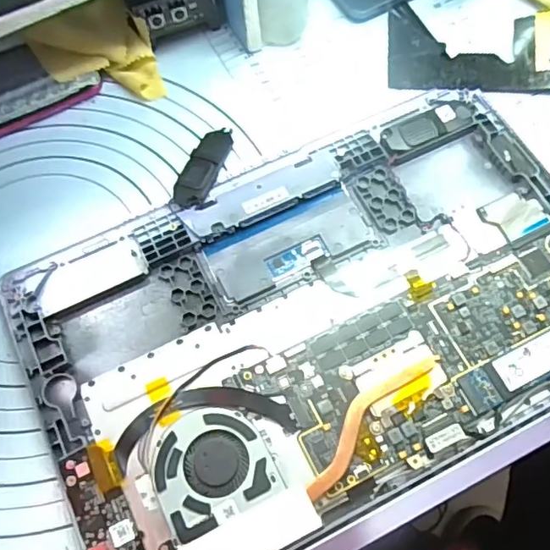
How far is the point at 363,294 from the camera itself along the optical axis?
1.057 ft

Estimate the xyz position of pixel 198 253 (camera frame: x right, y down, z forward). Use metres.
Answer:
(-0.045, -0.012, 0.336)

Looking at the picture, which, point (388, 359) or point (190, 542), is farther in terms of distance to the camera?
point (388, 359)

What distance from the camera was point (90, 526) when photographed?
0.275 m

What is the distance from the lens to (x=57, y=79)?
36.8cm

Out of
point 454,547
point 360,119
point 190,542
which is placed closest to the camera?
point 190,542

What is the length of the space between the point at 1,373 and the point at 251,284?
0.147 metres

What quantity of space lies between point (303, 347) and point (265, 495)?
8.0 cm

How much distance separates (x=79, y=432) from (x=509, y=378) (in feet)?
0.752

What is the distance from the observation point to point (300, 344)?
0.308m

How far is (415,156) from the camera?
0.355m

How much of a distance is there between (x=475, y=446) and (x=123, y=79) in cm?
32.1

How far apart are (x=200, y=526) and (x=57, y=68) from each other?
29.5 cm

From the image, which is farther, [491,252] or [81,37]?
[81,37]

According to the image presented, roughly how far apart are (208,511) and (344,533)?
0.068 meters

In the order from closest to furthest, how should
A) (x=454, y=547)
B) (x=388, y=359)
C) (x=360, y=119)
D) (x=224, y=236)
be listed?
(x=388, y=359)
(x=224, y=236)
(x=360, y=119)
(x=454, y=547)

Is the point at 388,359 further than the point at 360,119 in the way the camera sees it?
No

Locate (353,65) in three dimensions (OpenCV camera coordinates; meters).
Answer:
(0.055, -0.144, 0.395)

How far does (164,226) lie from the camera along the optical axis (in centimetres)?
34.5

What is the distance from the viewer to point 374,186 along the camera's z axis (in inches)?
13.75

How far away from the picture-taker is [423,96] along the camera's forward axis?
377 mm

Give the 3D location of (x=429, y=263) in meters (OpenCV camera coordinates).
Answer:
(0.090, -0.006, 0.323)

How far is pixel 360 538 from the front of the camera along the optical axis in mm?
266
